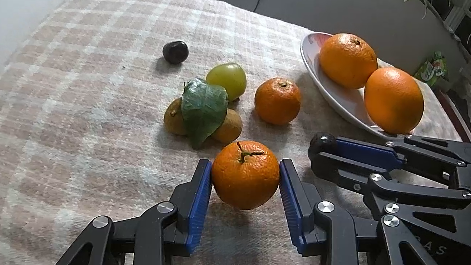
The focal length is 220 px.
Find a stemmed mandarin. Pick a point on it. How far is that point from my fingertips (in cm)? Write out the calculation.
Where the fingertips would meet: at (245, 166), depth ≈ 13.1 cm
Stemmed mandarin: at (245, 175), depth ≈ 10.3 cm
Forward = object depth − fingertip depth = 10.3 − 13.1 = -2.8 cm
Right of the fingertips ≈ 0.0 cm
Down from the fingertips ≈ -0.3 cm
Straight-line distance = √(forward² + right² + down²) = √((-2.8)² + 0.0² + (-0.3)²) = 2.8 cm
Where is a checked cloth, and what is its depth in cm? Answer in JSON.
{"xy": [69, 85], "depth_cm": 14.3}
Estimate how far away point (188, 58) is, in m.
0.213
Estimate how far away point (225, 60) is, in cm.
22.8
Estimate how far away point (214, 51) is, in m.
0.232
